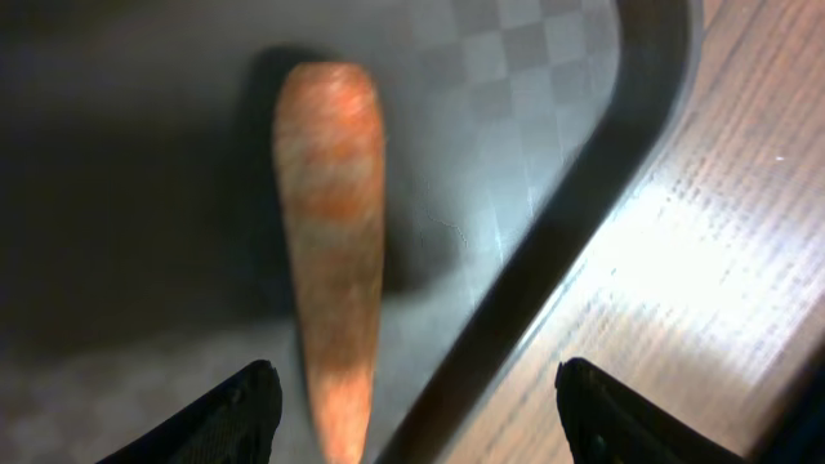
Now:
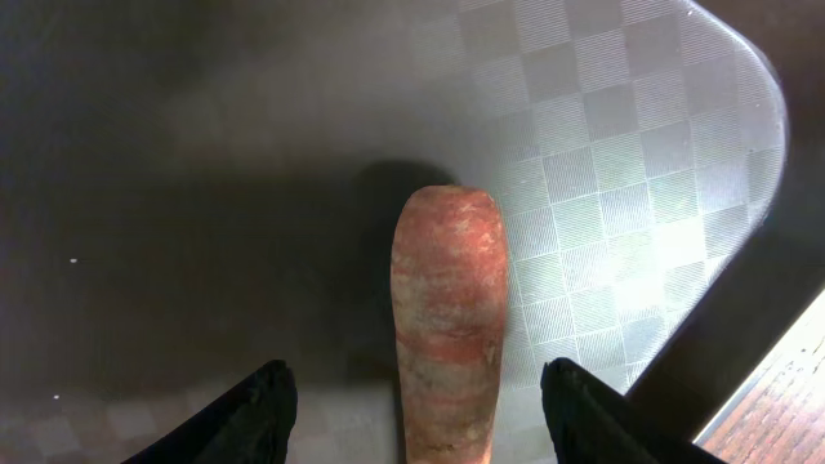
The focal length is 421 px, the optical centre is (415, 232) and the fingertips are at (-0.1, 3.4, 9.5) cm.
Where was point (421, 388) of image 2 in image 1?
[306, 251]
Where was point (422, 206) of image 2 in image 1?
[298, 75]
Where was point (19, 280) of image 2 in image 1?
out of view
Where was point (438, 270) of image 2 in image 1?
[314, 128]
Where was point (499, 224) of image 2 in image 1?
[371, 94]
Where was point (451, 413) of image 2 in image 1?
[334, 271]
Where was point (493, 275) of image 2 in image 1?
[364, 137]
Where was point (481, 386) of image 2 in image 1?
[360, 245]
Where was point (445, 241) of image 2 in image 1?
[319, 101]
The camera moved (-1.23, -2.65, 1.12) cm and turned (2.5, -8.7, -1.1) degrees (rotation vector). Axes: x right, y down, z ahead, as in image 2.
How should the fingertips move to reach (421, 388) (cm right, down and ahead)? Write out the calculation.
Match in image 1: (306, 251)
Lens distortion: small
With the camera's turn undone = (306, 251) rotated by (-2.5, 8.7, 1.1) degrees = (371, 267)
Shift in y = 267 - 388 = -121 px
Pixels from centre = 267 - 232 = 35 px
Depth = (focal length · move down - pixels from centre · move ahead) / shift = (421 · (-2.65) - 35 · 1.12) / (-121) = (-1115.65 - 39.2) / (-121) = -1154.85 / (-121) = 9.5 cm
Right of the camera = (x - centre x) · depth / focal length = (421 - 415) · 9.5 / 421 = 0.1 cm
Down from the camera = (y - centre y) · depth / focal length = (388 - 232) · 9.5 / 421 = 3.5 cm
From the fingertips = (right, down, depth) - fingertips = (0.1, 3.5, 9.5) - (-0.1, 3.4, 9.5) = (0.2, 0.1, 0.0) cm
Between the fingers? yes
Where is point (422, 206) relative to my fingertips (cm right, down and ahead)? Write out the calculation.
Match in image 1: (298, 75)
Lens distortion: small
With the camera's turn undone = (298, 75) rotated by (-2.5, 8.7, 1.1) degrees = (368, 98)
Shift in y = 98 - 206 = -108 px
Pixels from centre = 98 - 232 = -134 px
Depth = (focal length · move down - pixels from centre · move ahead) / shift = (421 · (-2.65) - (-134) · 1.12) / (-108) = (-1115.65 - (-150.08)) / (-108) = -965.57 / (-108) = 8.9 cm
Right of the camera = (x - centre x) · depth / focal length = (422 - 415) · 8.9 / 421 = 0.1 cm
Down from the camera = (y - centre y) · depth / focal length = (206 - 232) · 8.9 / 421 = -0.5 cm
From the fingertips = (right, down, depth) - fingertips = (0.1, -0.5, 8.9) - (-0.1, 3.4, 9.5) = (0.2, -3.9, -0.6) cm
Between the fingers? no
